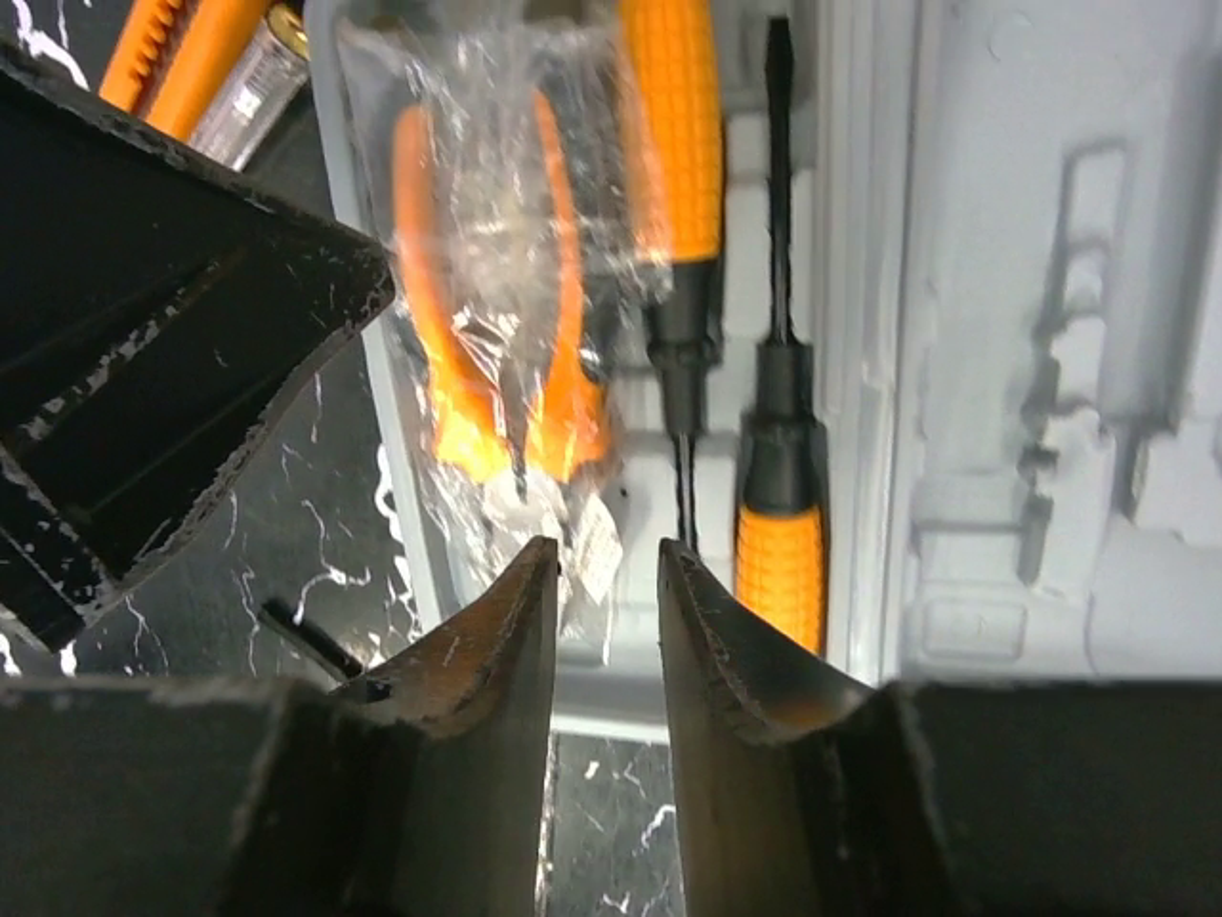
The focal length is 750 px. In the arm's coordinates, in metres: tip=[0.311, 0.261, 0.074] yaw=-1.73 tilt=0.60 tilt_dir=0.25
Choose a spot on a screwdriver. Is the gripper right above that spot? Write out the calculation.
Screwdriver: at (778, 564)
Where the gripper would land: (663, 479)
Gap right in the image ≈ 0.031 m
Gap up in the image ≈ -0.016 m
Image right, in the arm's axes = (cos(yaw), sin(yaw)) = (cos(-1.73), sin(-1.73)) = (-0.159, -0.987)
Image up, in the arm's axes = (-sin(yaw), cos(yaw)) = (0.987, -0.159)
Move = gap right · image right + gap up · image up = 0.031 · (-0.159, -0.987) + (-0.016) · (0.987, -0.159) = (-0.021, -0.028) m
Target = tip + move = (0.311, 0.261) + (-0.021, -0.028) = (0.290, 0.233) m
Distance to move = √((-0.021)² + (-0.028)²) = 0.035 m
Lined up (within 0.02 m)? 0.035 ≥ 0.02, so no
